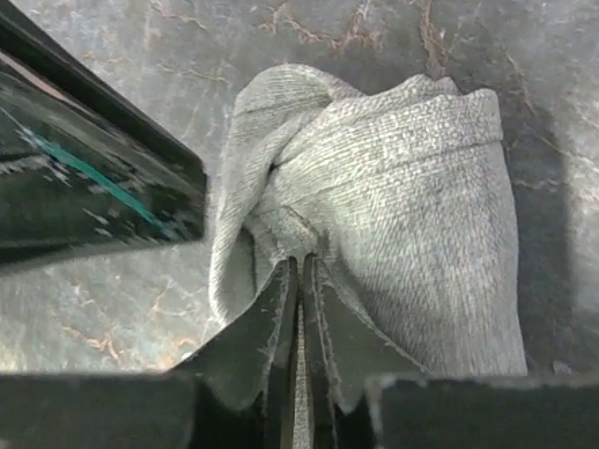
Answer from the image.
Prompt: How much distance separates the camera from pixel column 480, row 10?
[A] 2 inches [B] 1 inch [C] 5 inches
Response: C

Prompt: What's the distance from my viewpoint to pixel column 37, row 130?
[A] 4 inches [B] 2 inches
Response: A

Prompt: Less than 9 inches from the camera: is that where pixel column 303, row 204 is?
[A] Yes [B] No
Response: A

